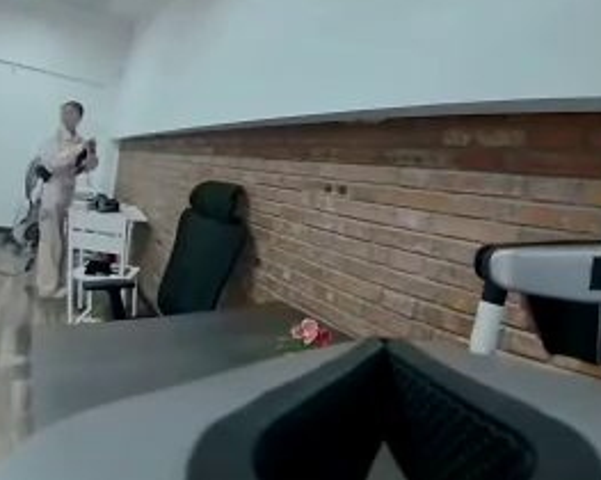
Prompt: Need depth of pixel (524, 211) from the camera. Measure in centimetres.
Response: Roughly 67.1 cm.

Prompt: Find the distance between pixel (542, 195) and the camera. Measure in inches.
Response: Roughly 25.0 in.

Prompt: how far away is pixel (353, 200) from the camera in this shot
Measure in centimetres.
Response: Roughly 109.6 cm.

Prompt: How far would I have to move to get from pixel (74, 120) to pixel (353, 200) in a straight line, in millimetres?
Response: Roughly 2791 mm.

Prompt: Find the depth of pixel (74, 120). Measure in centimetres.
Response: Roughly 269.6 cm.

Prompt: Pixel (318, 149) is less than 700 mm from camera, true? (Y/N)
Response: N.

